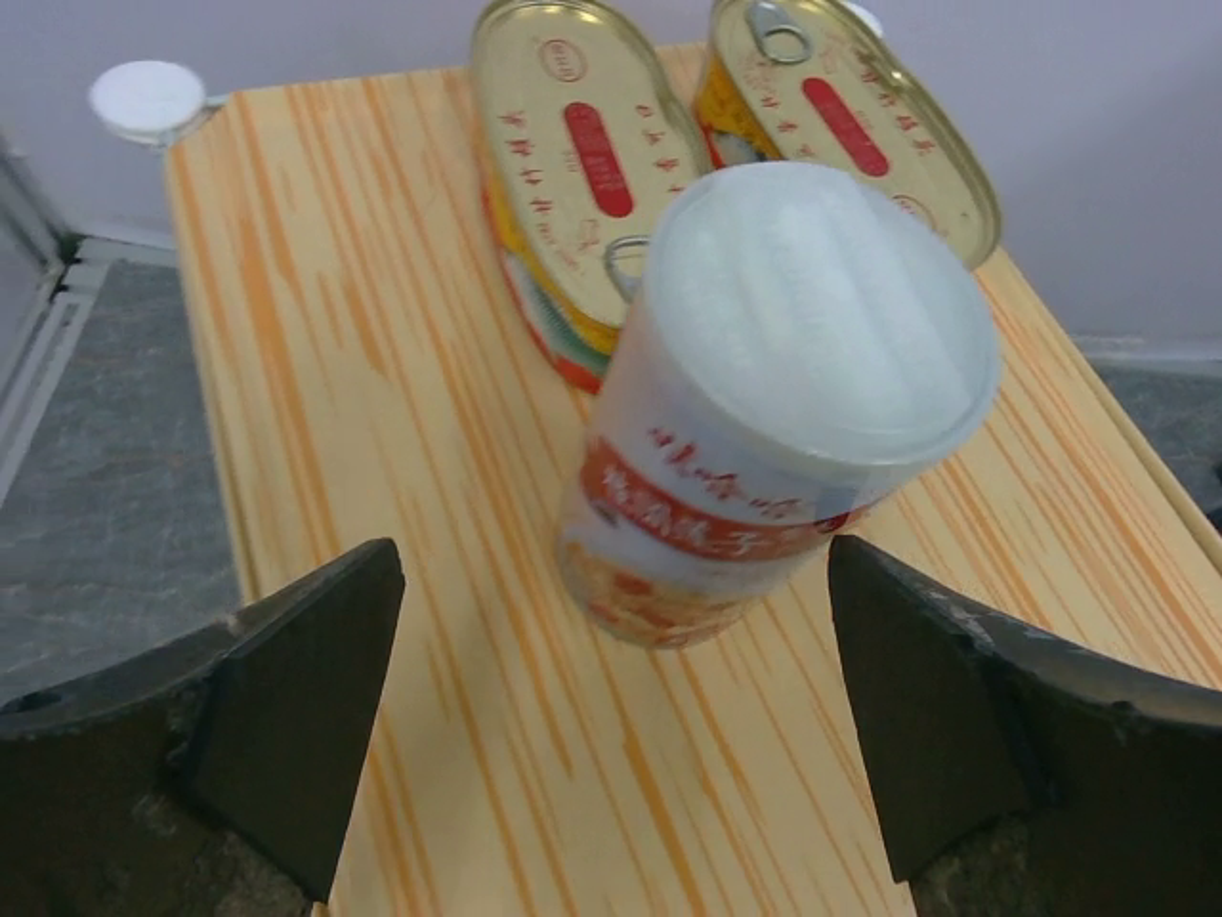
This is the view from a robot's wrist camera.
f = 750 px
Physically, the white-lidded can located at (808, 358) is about 10.8 centimetres in length.
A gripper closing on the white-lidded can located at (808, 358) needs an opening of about 5.8 centimetres.
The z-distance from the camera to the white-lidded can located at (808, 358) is 12.0 centimetres.
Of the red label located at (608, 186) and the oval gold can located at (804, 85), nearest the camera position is the red label.
